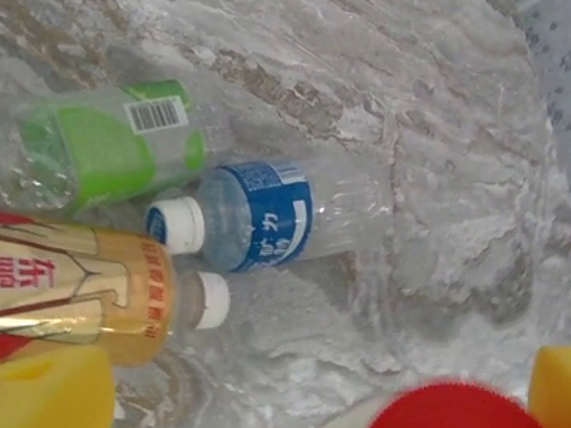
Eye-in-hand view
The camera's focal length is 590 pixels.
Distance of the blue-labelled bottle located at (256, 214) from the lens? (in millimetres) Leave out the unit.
321

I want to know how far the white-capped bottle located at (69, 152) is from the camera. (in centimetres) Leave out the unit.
27.1

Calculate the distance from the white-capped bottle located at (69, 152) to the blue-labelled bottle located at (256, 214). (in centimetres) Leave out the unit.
10.2

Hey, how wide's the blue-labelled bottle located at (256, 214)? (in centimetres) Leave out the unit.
6.2

